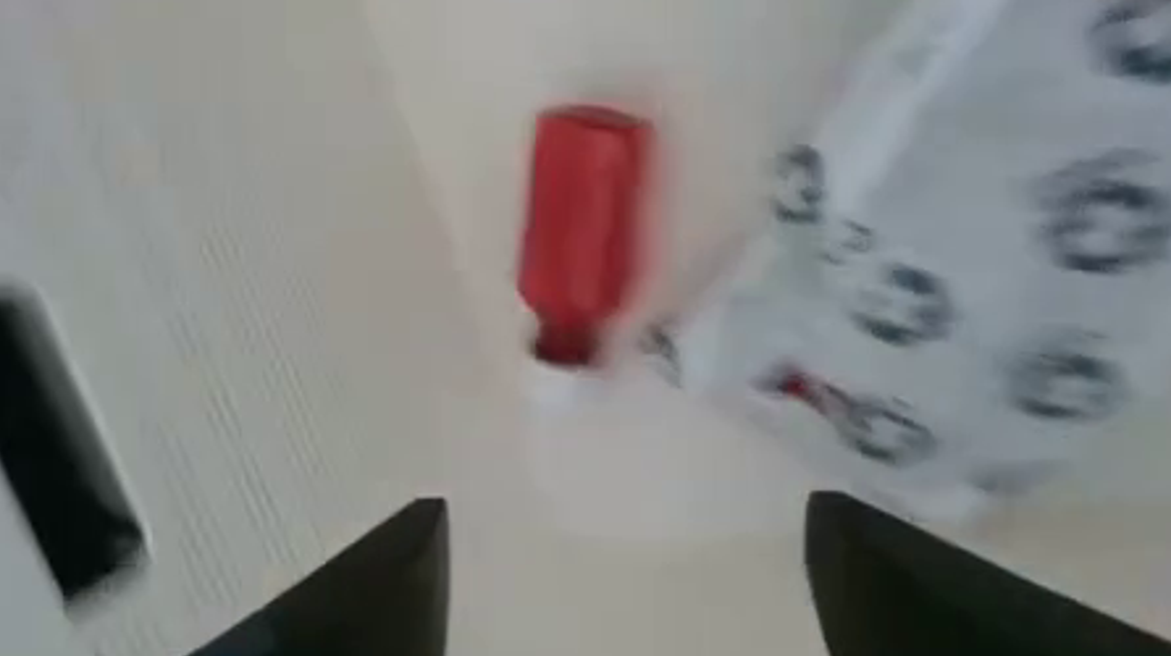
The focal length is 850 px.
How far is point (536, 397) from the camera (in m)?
0.36
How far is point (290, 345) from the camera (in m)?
0.27
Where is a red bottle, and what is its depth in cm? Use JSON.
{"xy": [592, 153], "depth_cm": 29.0}
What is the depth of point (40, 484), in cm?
19.9
